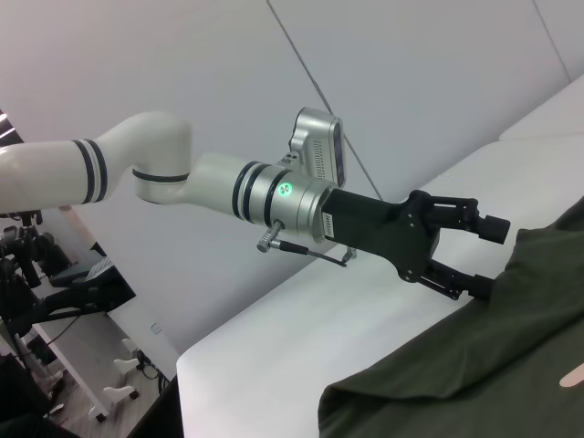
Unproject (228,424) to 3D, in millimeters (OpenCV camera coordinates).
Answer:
(-68, 201, 548)

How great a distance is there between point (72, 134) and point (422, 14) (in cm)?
56.5

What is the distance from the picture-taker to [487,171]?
2.573ft

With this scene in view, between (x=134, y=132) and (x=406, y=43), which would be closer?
(x=134, y=132)

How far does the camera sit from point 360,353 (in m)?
0.524

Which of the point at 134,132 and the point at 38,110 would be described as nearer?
the point at 134,132

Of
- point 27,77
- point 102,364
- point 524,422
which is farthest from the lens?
point 102,364

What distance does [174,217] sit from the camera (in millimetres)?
840

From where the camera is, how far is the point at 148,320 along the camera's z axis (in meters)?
1.725

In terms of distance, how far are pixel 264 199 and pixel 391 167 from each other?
449mm

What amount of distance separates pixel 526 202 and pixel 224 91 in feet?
1.498

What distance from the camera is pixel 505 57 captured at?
92.6 cm

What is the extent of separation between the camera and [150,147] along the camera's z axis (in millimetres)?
535

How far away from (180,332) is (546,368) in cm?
61.9

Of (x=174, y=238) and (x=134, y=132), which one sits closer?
(x=134, y=132)

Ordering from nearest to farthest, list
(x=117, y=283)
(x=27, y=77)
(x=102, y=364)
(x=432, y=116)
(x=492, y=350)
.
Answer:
(x=492, y=350), (x=27, y=77), (x=432, y=116), (x=117, y=283), (x=102, y=364)

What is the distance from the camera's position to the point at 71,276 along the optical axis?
1890mm

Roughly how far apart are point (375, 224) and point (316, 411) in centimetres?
16.9

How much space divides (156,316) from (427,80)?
1.875 ft

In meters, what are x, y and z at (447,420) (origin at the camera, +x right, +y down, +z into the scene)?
(0.099, 0.132, 0.368)

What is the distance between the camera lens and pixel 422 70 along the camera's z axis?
2.940ft

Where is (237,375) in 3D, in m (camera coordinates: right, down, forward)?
(-0.069, 0.179, 0.641)

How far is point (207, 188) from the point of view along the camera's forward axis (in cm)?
53.3
